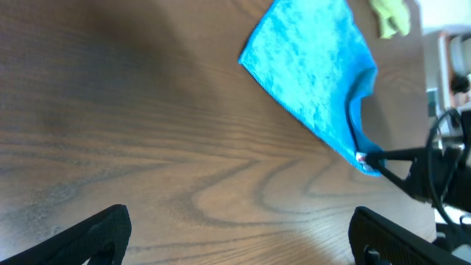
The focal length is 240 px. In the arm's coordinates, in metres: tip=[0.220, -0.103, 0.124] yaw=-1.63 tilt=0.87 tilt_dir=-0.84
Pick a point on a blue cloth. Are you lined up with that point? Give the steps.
Blue cloth: pixel (306, 57)
Where the gripper would land if lowered straight down: (130, 187)
Offset right in the image ~ 0.243 m
Offset up in the image ~ 0.182 m
Image right, in the arm's axes = (cos(yaw), sin(yaw)) = (cos(-1.63), sin(-1.63)) = (-0.059, -0.998)
Image up, in the arm's axes = (-sin(yaw), cos(yaw)) = (0.998, -0.059)
Move = offset right * image right + offset up * image up = 0.243 * (-0.059, -0.998) + 0.182 * (0.998, -0.059) = (0.167, -0.253) m
Target = tip + move = (0.220, -0.103) + (0.167, -0.253) = (0.387, -0.356) m
Distance to move = sqrt(0.167**2 + (-0.253)**2) = 0.303 m
Lined up (within 0.02 m)? 0.303 >= 0.02, so no
